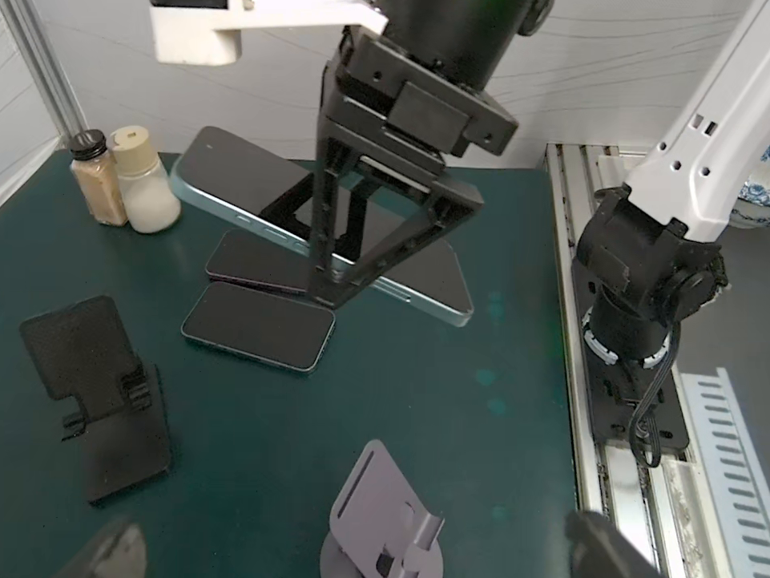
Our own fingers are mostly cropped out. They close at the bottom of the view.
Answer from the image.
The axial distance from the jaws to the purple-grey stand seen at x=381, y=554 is 15.5 cm.
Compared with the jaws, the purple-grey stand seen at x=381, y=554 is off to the right.
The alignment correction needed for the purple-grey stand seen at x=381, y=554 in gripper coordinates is 2.1 cm to the right and 22.6 cm down.
